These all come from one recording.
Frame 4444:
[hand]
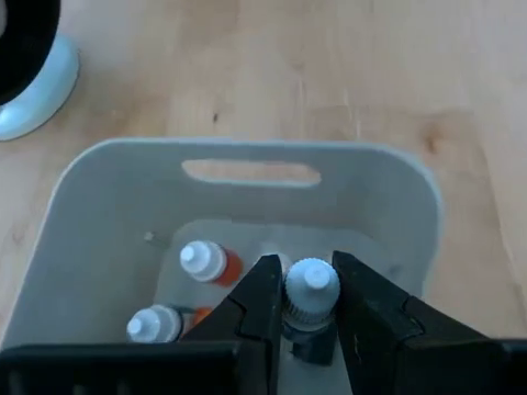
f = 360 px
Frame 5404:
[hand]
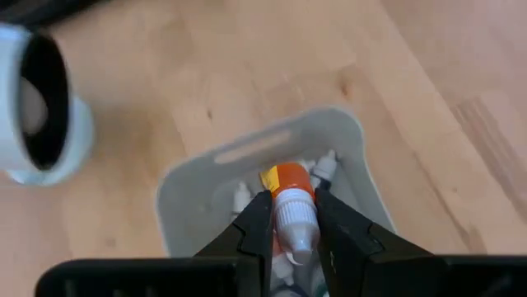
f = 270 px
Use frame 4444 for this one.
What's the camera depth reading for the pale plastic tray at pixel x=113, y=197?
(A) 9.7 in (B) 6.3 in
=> (B) 6.3 in
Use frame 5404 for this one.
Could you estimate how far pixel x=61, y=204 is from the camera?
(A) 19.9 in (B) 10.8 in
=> (B) 10.8 in
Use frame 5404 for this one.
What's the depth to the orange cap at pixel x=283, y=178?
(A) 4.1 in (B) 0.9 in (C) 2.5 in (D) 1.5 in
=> (A) 4.1 in
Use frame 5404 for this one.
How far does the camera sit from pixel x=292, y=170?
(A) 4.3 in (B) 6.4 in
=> (A) 4.3 in
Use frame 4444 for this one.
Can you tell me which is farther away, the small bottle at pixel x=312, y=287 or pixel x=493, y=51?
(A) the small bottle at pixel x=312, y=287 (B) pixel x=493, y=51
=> (B) pixel x=493, y=51
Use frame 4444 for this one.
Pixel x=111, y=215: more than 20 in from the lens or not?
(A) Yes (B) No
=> (B) No
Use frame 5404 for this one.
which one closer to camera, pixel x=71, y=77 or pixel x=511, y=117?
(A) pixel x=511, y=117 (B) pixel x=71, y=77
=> (A) pixel x=511, y=117
